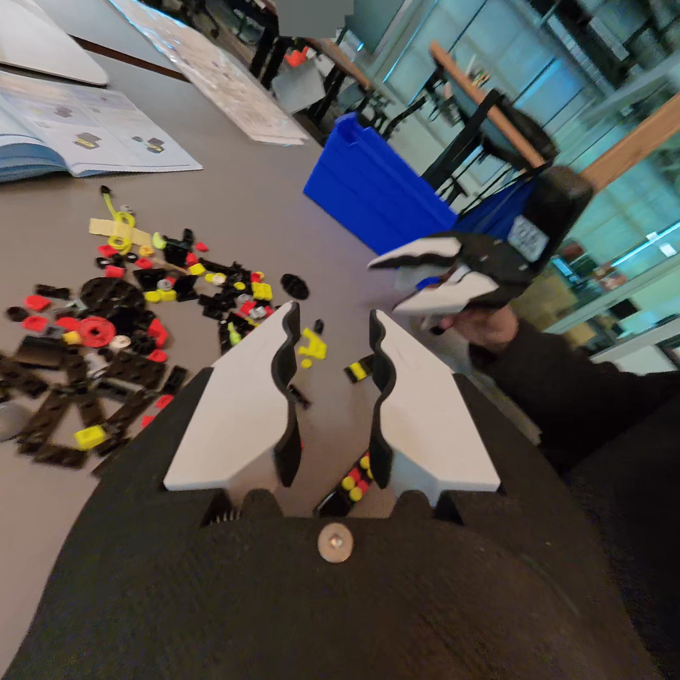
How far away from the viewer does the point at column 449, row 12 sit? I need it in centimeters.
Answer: Maybe 487.4 centimeters.
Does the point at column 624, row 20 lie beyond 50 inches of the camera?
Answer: Yes.
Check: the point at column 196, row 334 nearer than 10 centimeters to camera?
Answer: No.
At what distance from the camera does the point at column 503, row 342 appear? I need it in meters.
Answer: Depth: 0.342 meters.
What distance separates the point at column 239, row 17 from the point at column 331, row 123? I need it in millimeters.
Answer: Straight line: 1859 millimeters.
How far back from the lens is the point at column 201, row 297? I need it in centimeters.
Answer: I'd say 21.6 centimeters.
